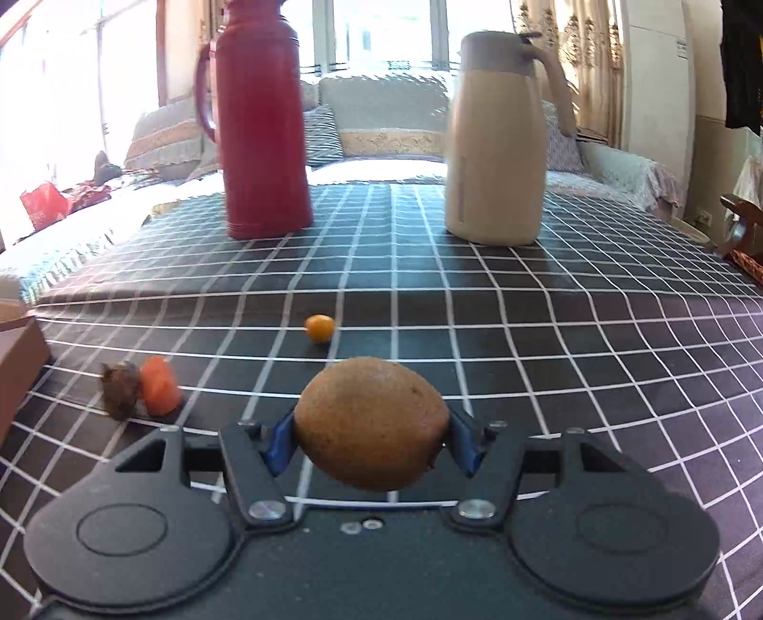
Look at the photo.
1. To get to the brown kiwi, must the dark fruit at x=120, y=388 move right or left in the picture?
right
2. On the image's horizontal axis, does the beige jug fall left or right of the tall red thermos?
right
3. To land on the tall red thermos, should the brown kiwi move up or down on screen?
up
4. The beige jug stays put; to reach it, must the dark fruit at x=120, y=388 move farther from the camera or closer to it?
farther
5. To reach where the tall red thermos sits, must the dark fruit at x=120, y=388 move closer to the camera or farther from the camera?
farther
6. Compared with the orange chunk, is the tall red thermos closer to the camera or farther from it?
farther
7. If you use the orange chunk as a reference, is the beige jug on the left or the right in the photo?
right
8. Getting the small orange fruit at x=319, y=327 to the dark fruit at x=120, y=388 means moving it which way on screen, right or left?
left
